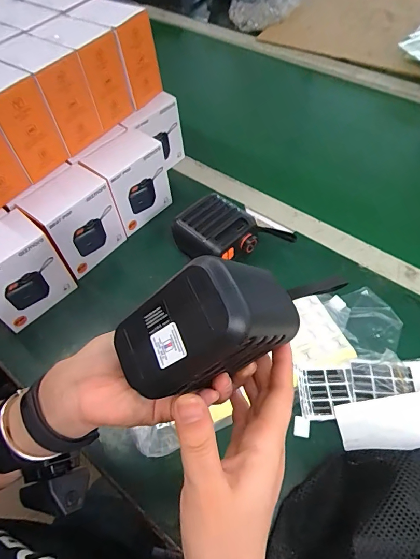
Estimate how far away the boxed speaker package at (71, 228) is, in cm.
50.0
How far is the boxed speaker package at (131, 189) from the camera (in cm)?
54.5
